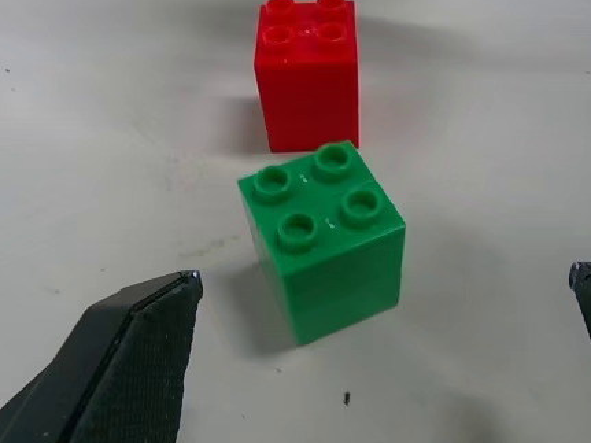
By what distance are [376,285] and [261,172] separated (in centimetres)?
3.9

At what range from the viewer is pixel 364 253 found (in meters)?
0.122

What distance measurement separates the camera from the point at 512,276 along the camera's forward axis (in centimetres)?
14.3

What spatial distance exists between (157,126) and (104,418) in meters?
0.149

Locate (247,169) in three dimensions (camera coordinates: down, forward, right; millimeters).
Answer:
(-17, 182, -15)

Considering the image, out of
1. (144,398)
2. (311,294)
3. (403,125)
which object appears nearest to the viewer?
(144,398)

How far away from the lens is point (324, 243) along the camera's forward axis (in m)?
0.121

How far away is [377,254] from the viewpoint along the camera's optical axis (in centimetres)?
12.4

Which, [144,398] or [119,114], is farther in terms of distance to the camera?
[119,114]

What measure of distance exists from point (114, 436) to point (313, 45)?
0.417 feet

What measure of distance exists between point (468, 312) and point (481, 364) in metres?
0.015

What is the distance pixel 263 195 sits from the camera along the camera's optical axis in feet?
0.422

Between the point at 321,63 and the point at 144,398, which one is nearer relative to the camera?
the point at 144,398

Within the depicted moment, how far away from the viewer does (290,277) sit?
4.66 inches

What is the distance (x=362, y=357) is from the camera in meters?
0.135

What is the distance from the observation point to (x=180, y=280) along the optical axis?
0.318ft

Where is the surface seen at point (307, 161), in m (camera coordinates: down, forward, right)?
(-0.015, 0.137, 0.003)

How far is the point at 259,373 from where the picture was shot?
0.446 ft

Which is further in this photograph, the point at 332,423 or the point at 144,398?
the point at 332,423

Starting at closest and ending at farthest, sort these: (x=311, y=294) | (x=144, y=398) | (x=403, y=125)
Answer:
(x=144, y=398) → (x=311, y=294) → (x=403, y=125)

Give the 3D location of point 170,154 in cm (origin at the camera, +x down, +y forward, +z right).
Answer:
(-2.3, 19.0, -4.2)

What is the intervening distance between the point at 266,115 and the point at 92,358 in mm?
118

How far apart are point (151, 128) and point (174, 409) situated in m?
0.132
